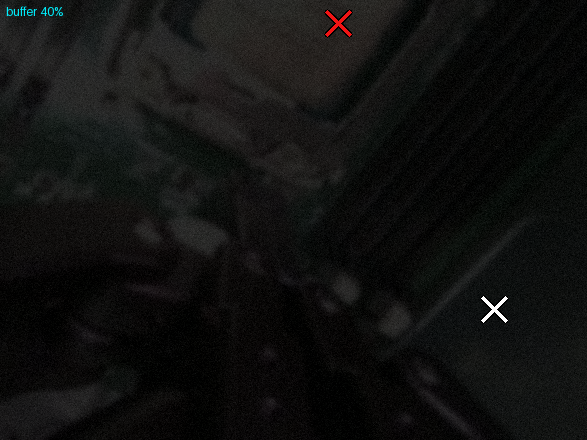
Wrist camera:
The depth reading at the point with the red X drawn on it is 18 centimeters.
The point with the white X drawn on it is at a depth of 21 centimeters.
